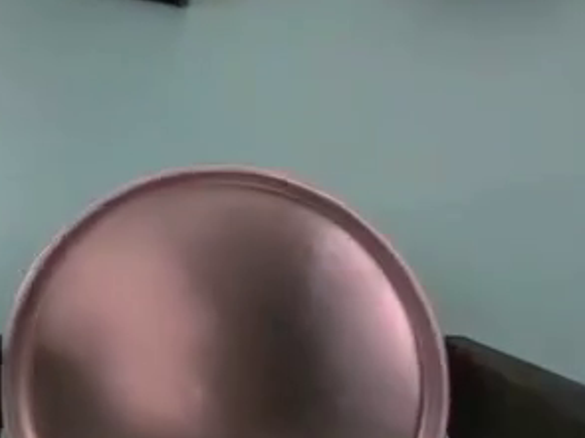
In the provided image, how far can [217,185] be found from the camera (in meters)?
0.09

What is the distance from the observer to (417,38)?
19.5cm

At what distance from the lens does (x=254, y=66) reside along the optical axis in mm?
192

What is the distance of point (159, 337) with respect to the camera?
0.09 meters

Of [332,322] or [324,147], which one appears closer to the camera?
[332,322]

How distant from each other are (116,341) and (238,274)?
2.1 cm

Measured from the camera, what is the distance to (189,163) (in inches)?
7.43

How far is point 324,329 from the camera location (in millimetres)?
95

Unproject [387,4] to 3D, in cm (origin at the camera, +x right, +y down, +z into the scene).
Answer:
(2.6, -6.1, 19.5)

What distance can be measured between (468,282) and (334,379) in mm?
102

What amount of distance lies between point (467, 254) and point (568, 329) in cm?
3.3

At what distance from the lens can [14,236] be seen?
0.607ft

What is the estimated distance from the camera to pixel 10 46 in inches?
7.51

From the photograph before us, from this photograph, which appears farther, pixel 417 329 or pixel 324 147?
pixel 324 147

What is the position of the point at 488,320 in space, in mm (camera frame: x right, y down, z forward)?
(52, 28, 188)

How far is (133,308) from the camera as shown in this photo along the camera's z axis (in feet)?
0.30

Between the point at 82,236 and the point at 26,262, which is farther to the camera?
the point at 26,262

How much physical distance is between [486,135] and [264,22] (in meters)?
0.07

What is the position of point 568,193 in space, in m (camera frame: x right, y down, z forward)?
(0.073, -0.007, 0.192)
